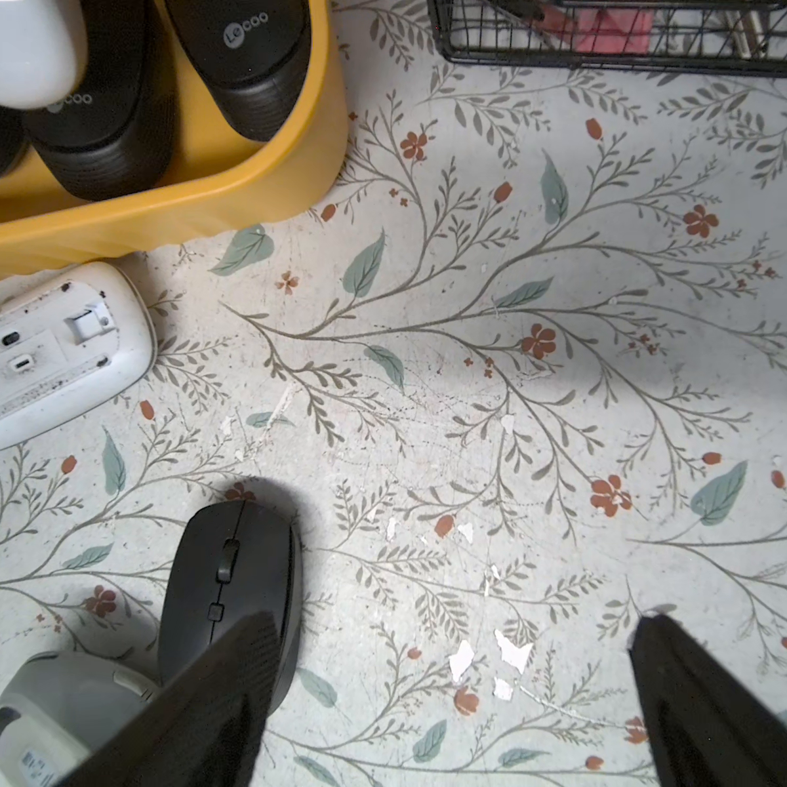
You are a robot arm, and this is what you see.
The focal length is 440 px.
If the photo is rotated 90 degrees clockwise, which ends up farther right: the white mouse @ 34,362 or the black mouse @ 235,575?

The white mouse.

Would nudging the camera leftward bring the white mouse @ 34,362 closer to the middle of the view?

Yes.

